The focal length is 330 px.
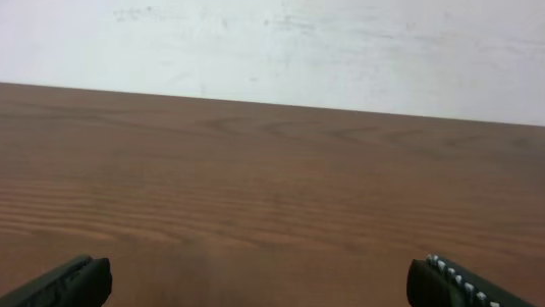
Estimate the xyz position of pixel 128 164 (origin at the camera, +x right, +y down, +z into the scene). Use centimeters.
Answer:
(-18.0, 1.4, 40.8)

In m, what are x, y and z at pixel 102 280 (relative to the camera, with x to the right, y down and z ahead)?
(-0.051, 0.038, 0.097)

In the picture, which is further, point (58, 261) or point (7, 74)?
point (7, 74)

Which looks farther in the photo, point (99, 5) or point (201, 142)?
point (99, 5)

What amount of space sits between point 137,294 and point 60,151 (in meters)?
0.255

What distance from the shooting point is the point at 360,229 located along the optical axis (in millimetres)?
356

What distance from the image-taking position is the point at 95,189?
0.363 metres

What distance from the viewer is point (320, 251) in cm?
32.3

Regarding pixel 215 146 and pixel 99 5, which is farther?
pixel 99 5

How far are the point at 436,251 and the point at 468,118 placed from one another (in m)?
0.414

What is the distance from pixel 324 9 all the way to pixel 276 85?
14.7cm

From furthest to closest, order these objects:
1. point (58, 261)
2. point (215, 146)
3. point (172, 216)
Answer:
point (215, 146) → point (172, 216) → point (58, 261)

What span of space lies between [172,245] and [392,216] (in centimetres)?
24.3

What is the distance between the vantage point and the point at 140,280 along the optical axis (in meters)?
0.271

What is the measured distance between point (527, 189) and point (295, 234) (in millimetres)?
352

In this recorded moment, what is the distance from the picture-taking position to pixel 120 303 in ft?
0.826

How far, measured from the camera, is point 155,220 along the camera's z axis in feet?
1.090

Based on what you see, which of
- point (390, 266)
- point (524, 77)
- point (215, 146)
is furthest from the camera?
point (524, 77)

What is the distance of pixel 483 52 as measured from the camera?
589 mm

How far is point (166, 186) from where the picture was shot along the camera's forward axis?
381 mm

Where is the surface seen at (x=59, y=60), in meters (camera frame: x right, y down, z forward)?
(-0.371, -0.161, 0.562)

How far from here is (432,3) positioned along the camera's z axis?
0.544 m

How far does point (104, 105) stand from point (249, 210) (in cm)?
34.3
